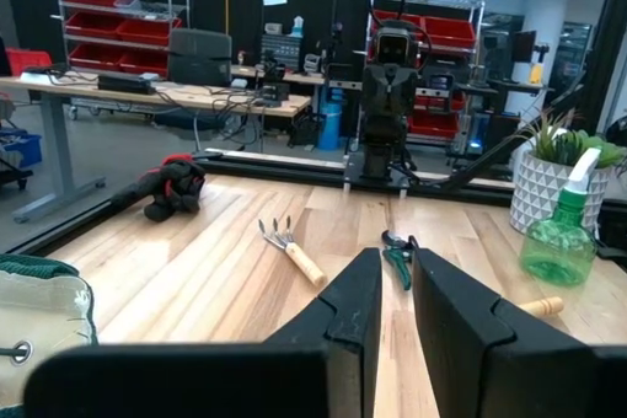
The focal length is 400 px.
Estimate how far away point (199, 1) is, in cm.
463.7
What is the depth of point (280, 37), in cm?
466.6
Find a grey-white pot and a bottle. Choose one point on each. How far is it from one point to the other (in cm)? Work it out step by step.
Grey-white pot: pixel (540, 176), depth ≈ 60.7 cm
Bottle: pixel (559, 246), depth ≈ 48.4 cm
Offset across the image ≈ 9.8 cm
Depth offset = 60.7 − 48.4 = 12.3 cm
Total distance = √(offset across the image² + depth offset²) = √(9.8² + 12.3²) = 15.7 cm
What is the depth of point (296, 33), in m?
4.65
